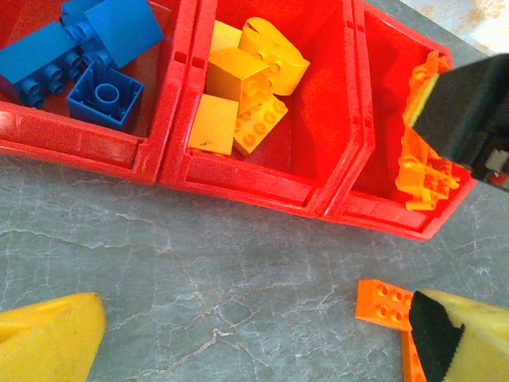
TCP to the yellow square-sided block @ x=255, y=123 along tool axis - 0.186m
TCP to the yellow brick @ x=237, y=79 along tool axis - 0.168m
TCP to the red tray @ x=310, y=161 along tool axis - 0.163m
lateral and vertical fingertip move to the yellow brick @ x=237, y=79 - left 0.013m, up 0.047m
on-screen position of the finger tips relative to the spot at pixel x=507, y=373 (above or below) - above
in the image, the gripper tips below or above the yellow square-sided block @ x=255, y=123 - below
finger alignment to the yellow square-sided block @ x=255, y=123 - right 0.000m, up 0.010m
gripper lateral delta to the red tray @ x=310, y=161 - right 0.043m
